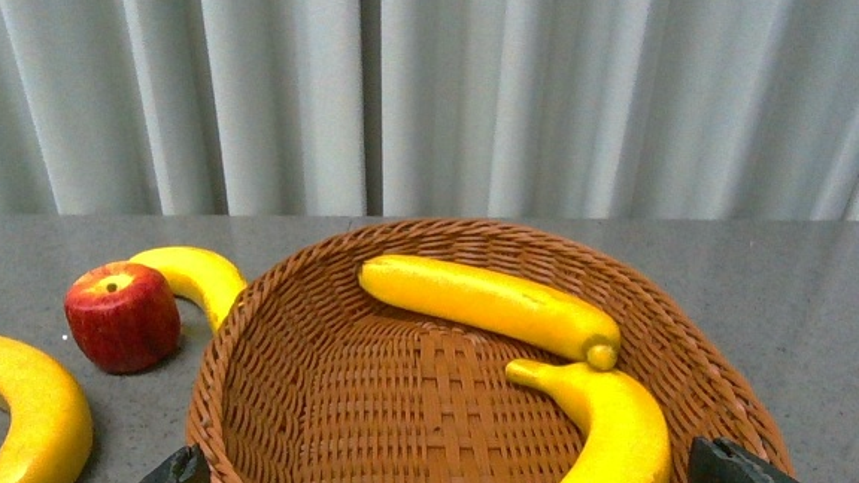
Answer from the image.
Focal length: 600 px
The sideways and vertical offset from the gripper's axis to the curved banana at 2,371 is 223 mm to the left and 121 mm down.
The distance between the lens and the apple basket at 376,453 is 312 mm.
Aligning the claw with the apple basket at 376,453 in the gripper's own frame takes 12 mm to the left and 146 mm down.
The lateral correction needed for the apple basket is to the left.
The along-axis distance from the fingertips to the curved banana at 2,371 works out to 197 mm.
